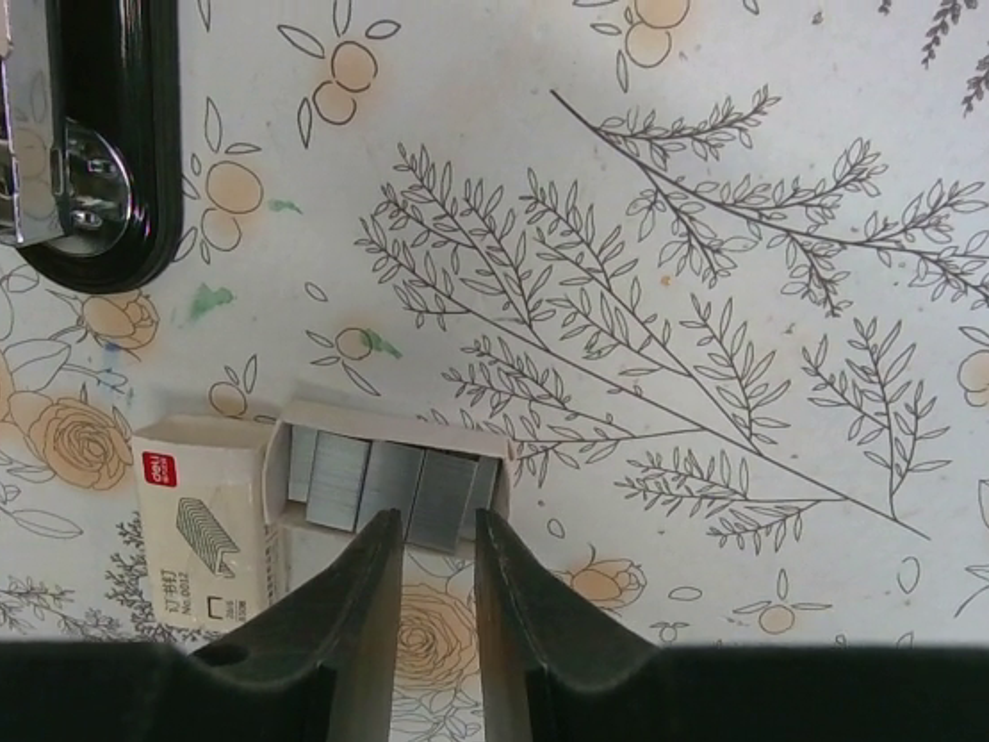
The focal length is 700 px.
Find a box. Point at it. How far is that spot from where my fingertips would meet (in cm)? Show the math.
Where the fingertips would meet: at (437, 526), depth ≈ 14.9 cm
Box: at (216, 557), depth ≈ 17.4 cm
Ahead = object depth − fingertip depth = 17.4 − 14.9 = 2.5 cm
Right of the fingertips ≈ -5.5 cm
Down from the fingertips ≈ 1.1 cm
Total distance = √(ahead² + right² + down²) = √(2.5² + (-5.5)² + 1.1²) = 6.1 cm
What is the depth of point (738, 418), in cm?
16.3
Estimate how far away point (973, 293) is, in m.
0.147
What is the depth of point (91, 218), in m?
0.147
